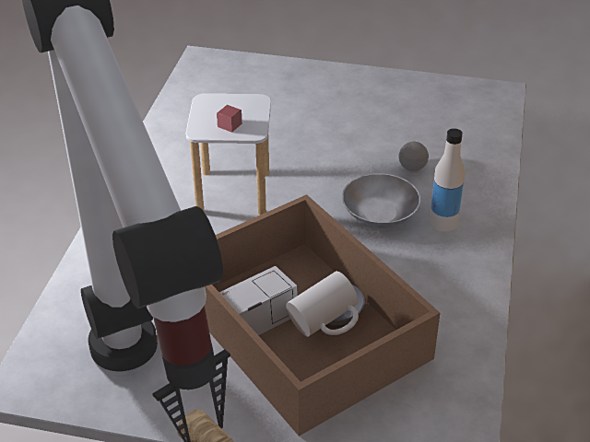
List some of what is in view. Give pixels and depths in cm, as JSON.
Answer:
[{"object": "bowl", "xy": [381, 199], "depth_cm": 212.6}, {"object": "bottle", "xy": [448, 185], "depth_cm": 197.3}]

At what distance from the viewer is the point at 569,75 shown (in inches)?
144.89

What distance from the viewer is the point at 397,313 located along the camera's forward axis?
1808mm

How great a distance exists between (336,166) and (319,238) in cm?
31.5

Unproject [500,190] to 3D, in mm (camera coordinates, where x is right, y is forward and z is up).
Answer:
(450, 2157, 68)

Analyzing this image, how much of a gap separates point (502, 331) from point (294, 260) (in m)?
0.435

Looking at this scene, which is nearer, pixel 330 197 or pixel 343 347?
pixel 343 347

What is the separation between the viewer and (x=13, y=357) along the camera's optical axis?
1.791m

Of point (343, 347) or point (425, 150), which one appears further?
point (425, 150)

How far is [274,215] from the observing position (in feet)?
6.285

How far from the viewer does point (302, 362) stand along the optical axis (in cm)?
177.6

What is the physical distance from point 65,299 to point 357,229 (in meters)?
0.609

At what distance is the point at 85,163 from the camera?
1483mm

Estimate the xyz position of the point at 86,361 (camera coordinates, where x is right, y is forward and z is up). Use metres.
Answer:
(-0.379, 1.783, -0.255)

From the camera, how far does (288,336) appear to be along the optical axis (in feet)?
5.983

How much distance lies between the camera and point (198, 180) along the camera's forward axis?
2.039 metres

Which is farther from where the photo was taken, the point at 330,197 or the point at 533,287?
the point at 533,287

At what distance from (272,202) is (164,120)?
41.0 centimetres
